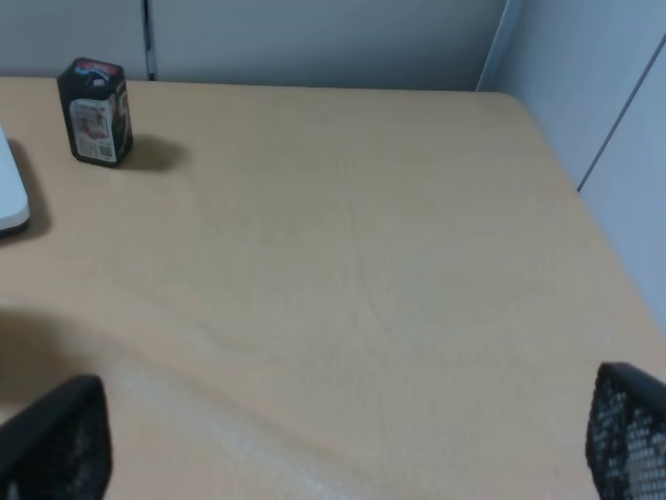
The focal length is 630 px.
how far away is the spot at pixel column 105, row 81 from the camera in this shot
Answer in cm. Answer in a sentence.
Seen from the camera, the spot at pixel column 105, row 81 lies at a depth of 50.6 cm.
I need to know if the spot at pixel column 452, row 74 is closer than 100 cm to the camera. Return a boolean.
True
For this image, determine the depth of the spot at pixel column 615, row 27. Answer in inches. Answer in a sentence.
Along the camera's viewing axis, the spot at pixel column 615, row 27 is 23.8 in out.
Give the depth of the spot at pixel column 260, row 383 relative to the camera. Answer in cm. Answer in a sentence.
The depth of the spot at pixel column 260, row 383 is 43.5 cm.
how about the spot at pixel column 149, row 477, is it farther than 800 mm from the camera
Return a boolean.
False
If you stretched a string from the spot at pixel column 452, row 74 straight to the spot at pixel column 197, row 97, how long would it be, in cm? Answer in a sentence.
The direct distance between the spot at pixel column 452, row 74 and the spot at pixel column 197, row 97 works out to 34.6 cm.
